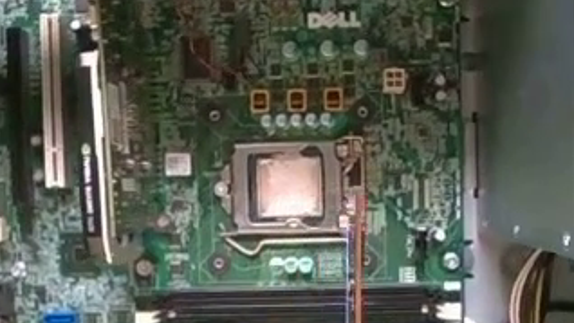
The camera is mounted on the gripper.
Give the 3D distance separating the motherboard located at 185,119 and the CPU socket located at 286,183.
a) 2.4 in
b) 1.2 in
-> a
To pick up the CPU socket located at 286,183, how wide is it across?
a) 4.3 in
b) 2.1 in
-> b
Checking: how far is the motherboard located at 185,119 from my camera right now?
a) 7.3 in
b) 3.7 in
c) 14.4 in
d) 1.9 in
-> c
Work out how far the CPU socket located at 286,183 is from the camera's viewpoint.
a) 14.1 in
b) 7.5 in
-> a
